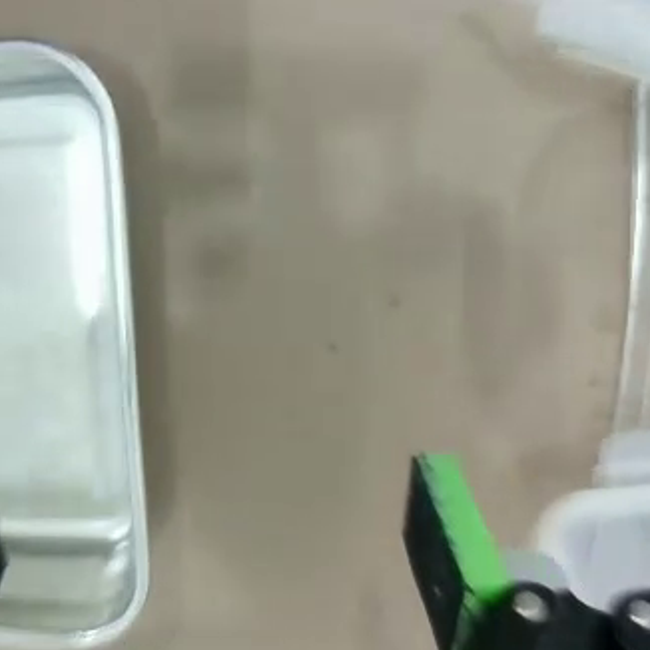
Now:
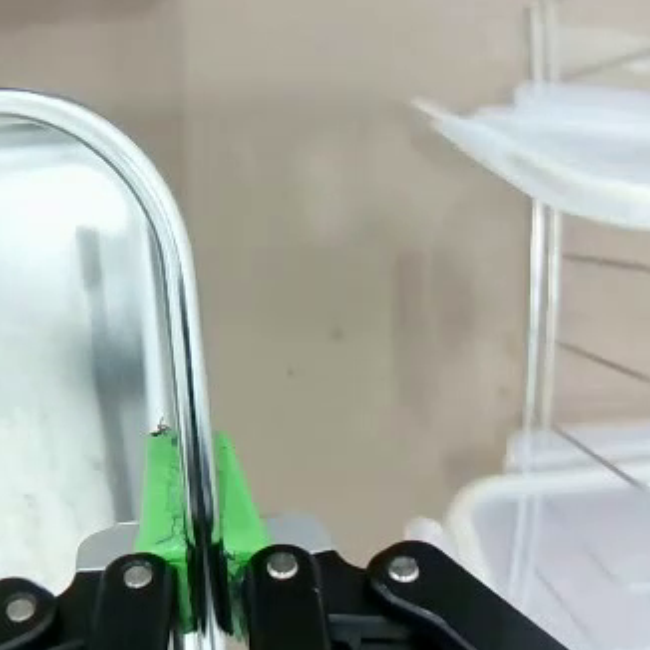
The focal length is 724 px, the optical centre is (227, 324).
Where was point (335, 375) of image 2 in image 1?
[389, 357]
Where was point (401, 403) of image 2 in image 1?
[471, 394]
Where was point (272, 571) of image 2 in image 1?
on the gripper
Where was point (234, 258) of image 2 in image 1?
[261, 202]
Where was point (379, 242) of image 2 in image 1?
[450, 186]
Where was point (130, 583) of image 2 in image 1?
on the gripper
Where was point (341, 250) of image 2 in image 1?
[401, 195]
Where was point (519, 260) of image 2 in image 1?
[620, 216]
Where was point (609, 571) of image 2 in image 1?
out of view
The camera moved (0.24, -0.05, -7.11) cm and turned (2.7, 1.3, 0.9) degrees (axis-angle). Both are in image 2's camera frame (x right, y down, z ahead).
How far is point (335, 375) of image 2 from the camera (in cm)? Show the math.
Match in image 1: (389, 357)
Lens distortion: small
Corrected for the turn = (389, 357) rotated by (-2.7, -1.3, -0.9) degrees = (373, 389)
Parallax in x = 373 - 335 = 38 px
Pixels from centre = 373 - 227 = 146 px
Depth = (focal length × move right - pixels from centre × move ahead) / parallax = (724 × 0.24 - 146 × (-7.11)) / 38 = (173.76 - (-1038.06)) / 38 = 1211.82 / 38 = 31.9 cm
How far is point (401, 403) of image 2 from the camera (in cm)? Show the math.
Match in image 1: (471, 394)
Lens distortion: too large to triangulate
Depth ≈ 31.1 cm
